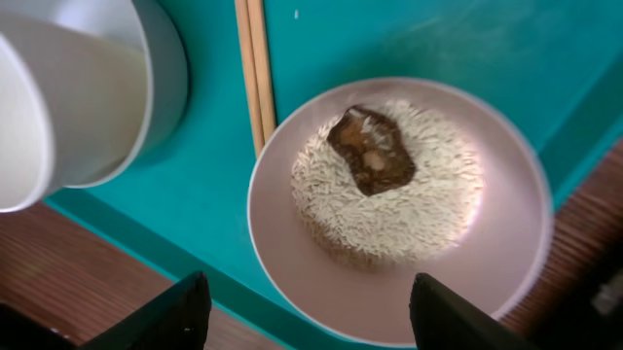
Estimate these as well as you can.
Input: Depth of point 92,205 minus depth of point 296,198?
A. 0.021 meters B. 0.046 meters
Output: B
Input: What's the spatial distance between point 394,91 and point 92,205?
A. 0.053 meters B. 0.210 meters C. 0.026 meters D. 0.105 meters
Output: B
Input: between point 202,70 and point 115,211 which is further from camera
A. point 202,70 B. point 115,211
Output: B
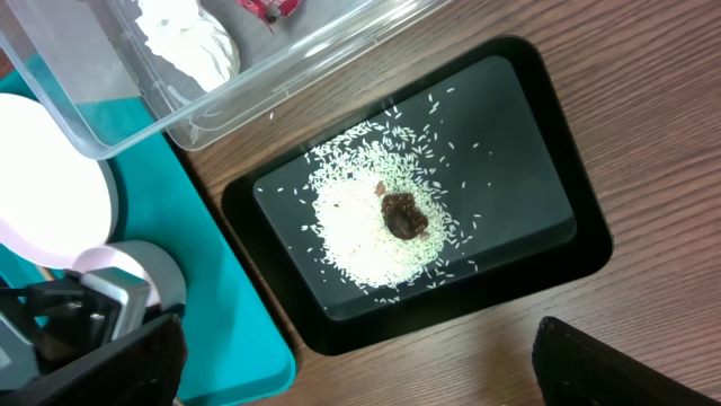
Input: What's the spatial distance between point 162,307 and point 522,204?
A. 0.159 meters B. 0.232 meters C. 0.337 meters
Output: C
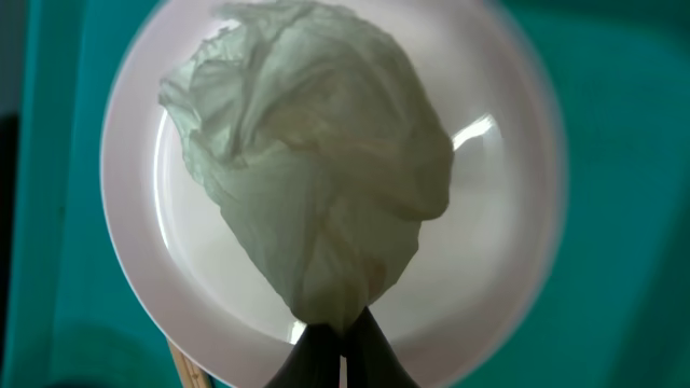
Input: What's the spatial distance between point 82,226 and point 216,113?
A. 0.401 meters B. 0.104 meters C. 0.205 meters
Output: B
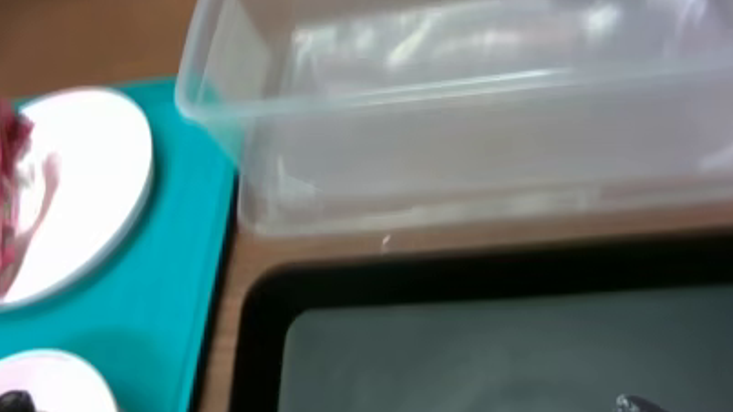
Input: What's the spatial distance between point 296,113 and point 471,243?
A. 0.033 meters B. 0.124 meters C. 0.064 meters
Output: B
